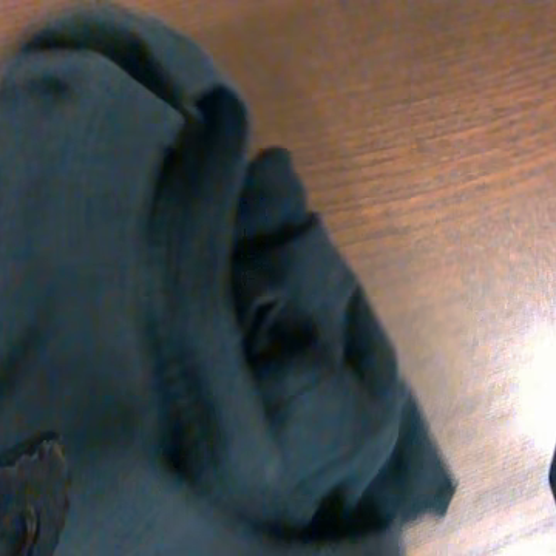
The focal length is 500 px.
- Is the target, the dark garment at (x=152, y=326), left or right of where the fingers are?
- left
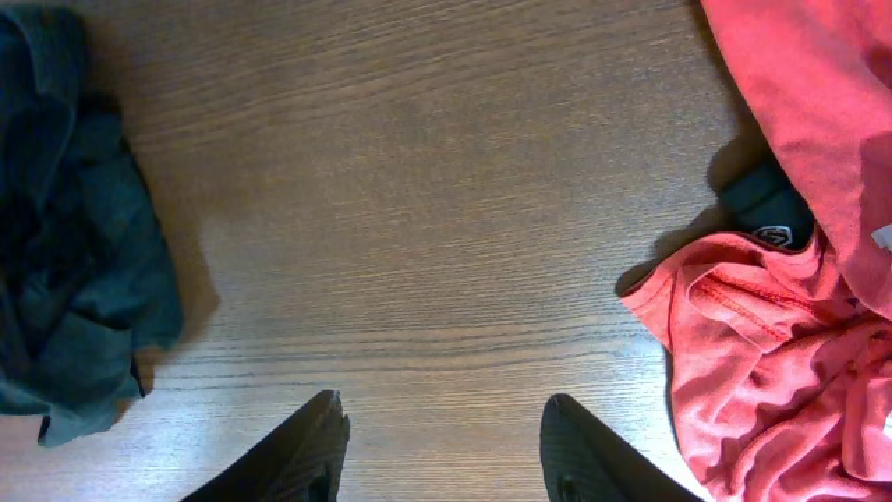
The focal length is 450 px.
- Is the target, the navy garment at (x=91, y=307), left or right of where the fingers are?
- left
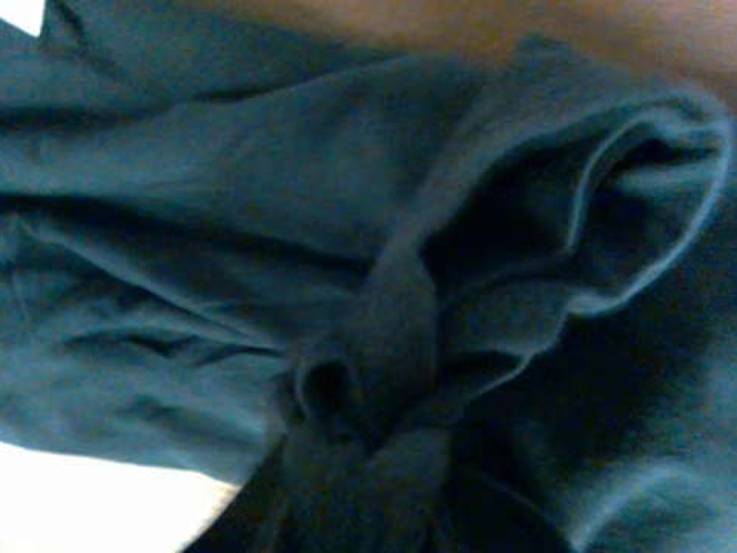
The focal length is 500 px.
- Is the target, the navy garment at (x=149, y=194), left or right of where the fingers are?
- left
